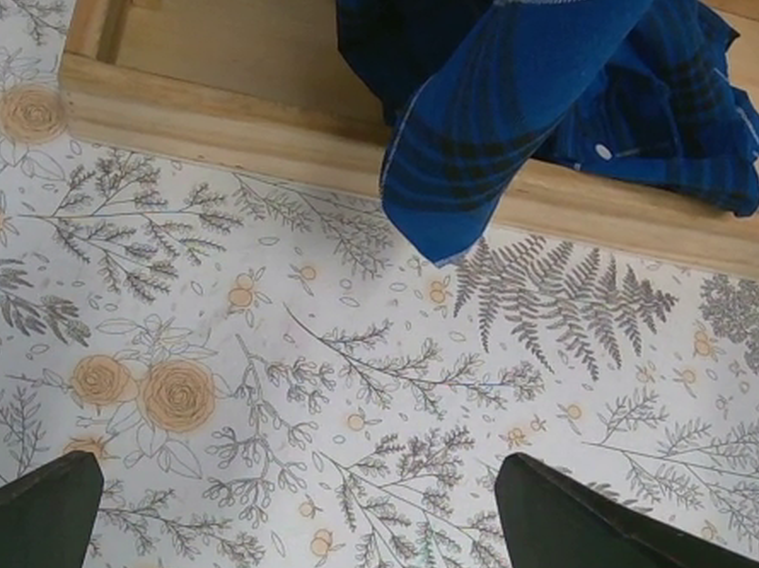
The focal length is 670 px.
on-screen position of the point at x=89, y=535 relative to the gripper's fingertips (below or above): below
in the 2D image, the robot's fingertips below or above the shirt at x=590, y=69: below
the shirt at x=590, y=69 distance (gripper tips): 13.2 cm
